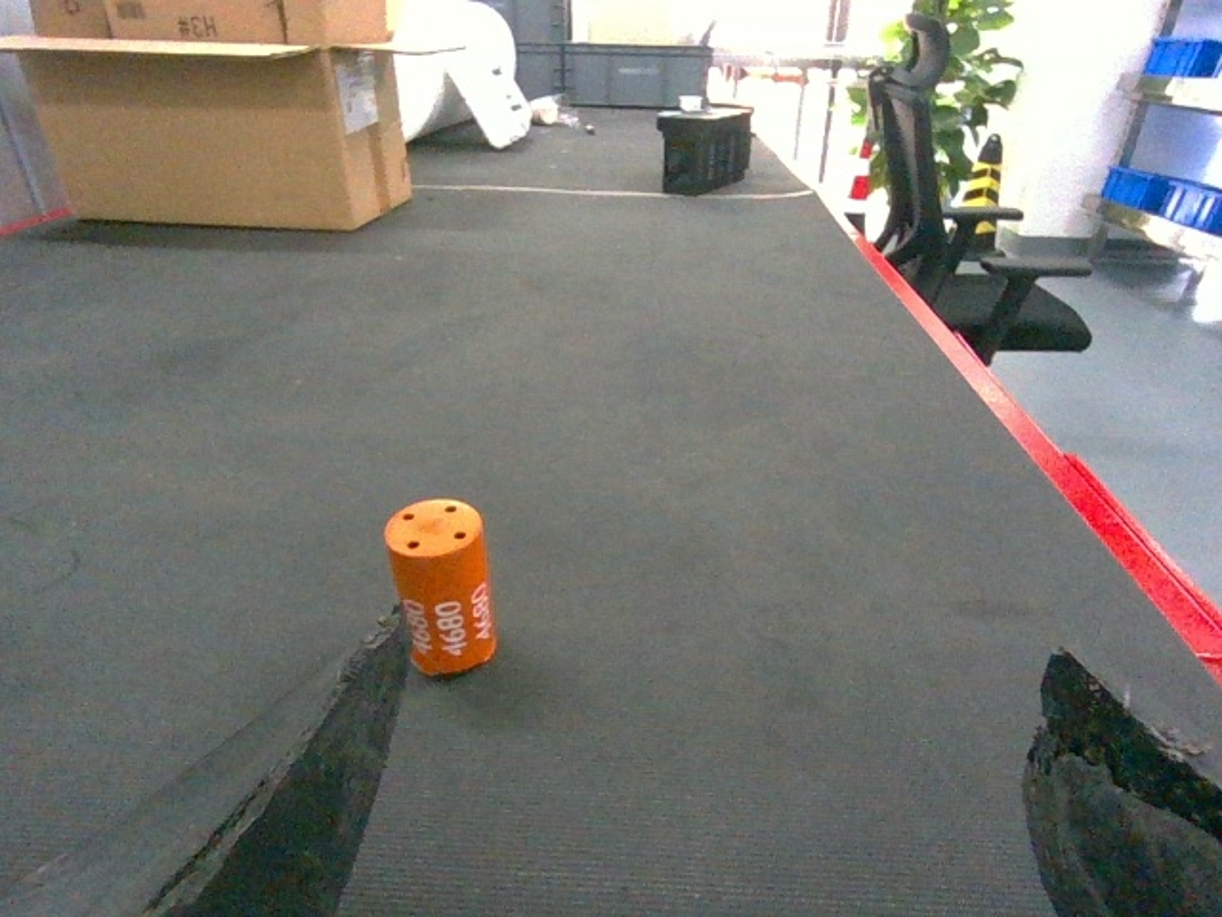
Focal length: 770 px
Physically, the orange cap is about 9 cm in length.
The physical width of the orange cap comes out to 4 cm.
